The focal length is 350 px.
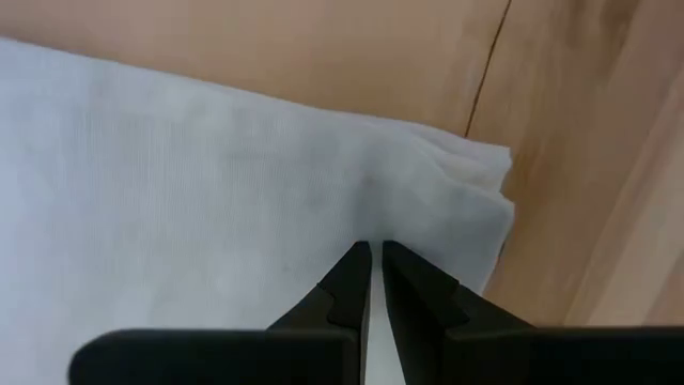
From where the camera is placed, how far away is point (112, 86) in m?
0.098

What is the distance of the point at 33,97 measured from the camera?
98mm

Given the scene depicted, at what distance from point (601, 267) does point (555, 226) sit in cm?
2.5

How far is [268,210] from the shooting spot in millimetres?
107

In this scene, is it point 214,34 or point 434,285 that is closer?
point 434,285

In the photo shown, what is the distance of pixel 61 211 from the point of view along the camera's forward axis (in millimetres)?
108

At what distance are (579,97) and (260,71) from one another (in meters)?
0.095

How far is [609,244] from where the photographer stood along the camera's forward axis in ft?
0.381

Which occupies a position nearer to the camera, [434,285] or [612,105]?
[434,285]

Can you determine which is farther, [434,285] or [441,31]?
[441,31]

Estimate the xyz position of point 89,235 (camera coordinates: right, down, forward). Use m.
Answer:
(-0.083, 0.013, 0.111)

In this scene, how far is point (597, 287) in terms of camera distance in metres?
0.121

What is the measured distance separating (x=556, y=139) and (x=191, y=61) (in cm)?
11.2

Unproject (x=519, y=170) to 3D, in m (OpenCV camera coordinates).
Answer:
(0.055, -0.008, 0.109)

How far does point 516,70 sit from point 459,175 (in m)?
0.035

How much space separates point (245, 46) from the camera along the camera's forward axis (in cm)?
9.9

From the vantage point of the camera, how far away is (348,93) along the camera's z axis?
0.102 m

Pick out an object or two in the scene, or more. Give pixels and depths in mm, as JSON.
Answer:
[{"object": "napkin", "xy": [214, 193], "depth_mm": 106}]
